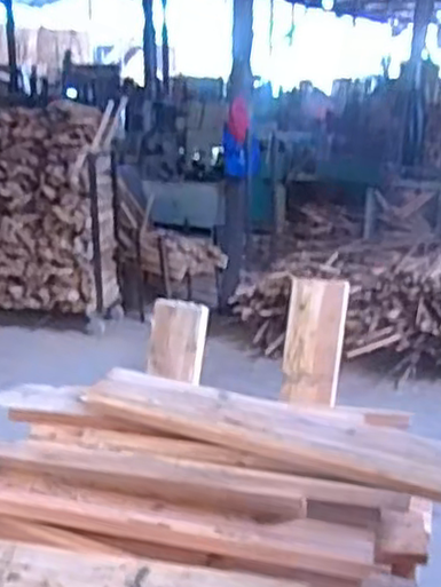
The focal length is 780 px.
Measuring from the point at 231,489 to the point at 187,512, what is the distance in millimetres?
57

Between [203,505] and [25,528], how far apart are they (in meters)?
0.193

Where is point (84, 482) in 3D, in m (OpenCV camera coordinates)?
(-0.156, 0.218, 0.870)

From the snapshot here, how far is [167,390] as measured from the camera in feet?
3.345

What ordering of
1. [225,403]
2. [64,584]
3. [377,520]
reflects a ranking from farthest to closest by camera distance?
[225,403], [377,520], [64,584]

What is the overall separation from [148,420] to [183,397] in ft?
0.182

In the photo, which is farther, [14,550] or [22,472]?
[22,472]

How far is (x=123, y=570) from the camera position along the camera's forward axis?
0.747 m

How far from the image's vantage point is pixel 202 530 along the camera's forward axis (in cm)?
79.7

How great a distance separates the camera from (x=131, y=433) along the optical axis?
0.997 meters

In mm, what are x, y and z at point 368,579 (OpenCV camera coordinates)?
(153, 297, 771)

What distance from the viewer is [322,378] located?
115.7cm

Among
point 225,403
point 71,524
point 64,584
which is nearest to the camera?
point 64,584

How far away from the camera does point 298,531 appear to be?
80.9 cm

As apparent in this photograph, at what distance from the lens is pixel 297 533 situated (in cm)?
80.3

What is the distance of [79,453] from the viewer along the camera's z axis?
907 mm

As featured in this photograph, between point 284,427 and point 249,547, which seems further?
point 284,427

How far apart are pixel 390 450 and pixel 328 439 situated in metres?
0.074

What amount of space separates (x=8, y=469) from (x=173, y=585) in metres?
0.270

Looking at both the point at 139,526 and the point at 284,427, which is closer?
the point at 139,526

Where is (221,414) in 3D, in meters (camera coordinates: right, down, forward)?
(0.002, 0.157, 0.976)

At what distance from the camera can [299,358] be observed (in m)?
1.170

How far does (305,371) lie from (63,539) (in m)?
0.494
